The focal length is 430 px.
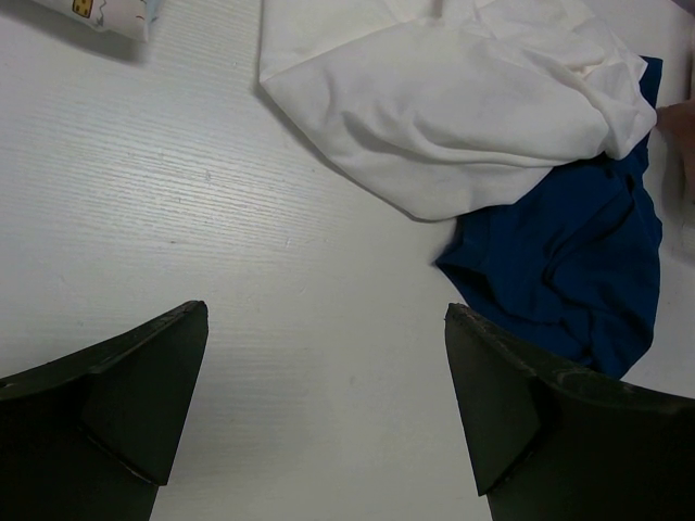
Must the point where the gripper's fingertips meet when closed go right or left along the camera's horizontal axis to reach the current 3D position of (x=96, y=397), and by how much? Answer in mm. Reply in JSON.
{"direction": "left", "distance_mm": 43}

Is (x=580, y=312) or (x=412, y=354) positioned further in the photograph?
(x=580, y=312)

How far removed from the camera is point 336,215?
0.34m

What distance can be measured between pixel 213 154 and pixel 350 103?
0.336 ft

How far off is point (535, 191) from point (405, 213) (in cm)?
12.6

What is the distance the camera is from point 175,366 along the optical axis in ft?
0.40

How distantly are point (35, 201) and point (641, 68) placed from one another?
0.61 meters

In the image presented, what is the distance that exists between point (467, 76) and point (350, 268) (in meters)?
0.17

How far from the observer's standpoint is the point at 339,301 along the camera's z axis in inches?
13.25

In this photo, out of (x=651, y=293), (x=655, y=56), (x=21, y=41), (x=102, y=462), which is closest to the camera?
(x=102, y=462)

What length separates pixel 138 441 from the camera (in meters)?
0.10

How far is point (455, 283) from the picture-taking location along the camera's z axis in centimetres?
38.5

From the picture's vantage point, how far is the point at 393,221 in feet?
1.18

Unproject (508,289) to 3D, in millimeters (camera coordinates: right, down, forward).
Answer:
(155, 23, 389)

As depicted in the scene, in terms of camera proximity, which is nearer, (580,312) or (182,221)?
(182,221)

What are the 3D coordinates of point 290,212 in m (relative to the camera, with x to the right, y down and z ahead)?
(-0.037, -0.039, 0.320)

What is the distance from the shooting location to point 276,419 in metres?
0.31

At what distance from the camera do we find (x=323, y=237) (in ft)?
1.09

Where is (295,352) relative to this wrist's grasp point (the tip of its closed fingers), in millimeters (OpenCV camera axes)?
(-27, 49, 171)

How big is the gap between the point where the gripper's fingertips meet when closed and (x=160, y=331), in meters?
0.06

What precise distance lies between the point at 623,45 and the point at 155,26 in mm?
508

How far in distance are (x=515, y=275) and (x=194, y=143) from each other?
11.65 inches

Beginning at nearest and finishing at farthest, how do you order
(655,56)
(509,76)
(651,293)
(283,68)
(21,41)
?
(21,41) → (283,68) → (509,76) → (651,293) → (655,56)

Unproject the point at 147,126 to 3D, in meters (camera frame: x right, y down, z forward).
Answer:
(-0.126, -0.091, 0.277)

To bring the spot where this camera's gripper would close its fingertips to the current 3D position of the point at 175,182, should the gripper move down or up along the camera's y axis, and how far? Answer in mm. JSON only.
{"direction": "up", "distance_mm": 71}

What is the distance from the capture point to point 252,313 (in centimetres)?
30.7
